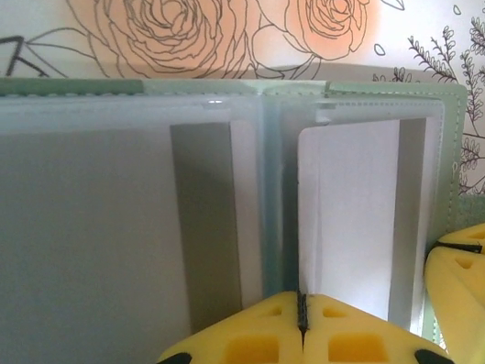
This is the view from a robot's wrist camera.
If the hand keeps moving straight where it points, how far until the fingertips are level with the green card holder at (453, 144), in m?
0.051 m
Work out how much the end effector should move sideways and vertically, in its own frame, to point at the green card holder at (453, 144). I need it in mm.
54 mm right, then 28 mm up
